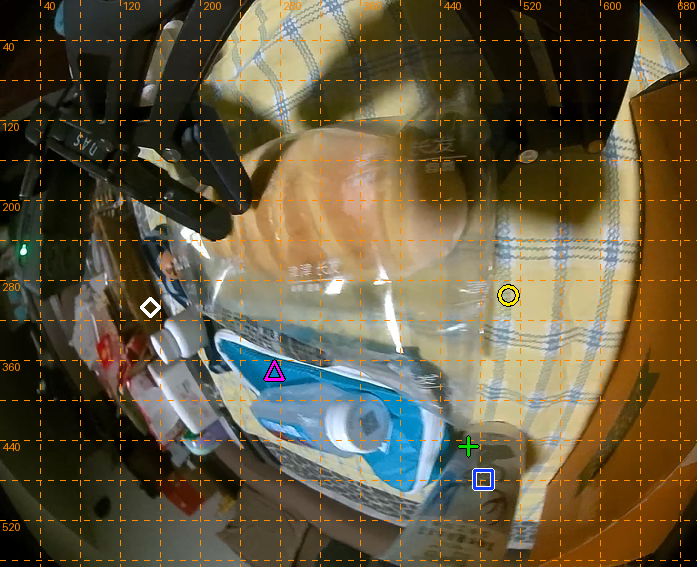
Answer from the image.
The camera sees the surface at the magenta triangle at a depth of 24.5cm.
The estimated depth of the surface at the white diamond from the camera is 37.7cm.
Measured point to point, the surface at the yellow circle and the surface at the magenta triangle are 21.3cm apart.
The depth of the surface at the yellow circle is 12.1cm.
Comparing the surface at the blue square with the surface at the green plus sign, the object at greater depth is the surface at the green plus sign.
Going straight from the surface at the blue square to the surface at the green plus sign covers 3.1cm.
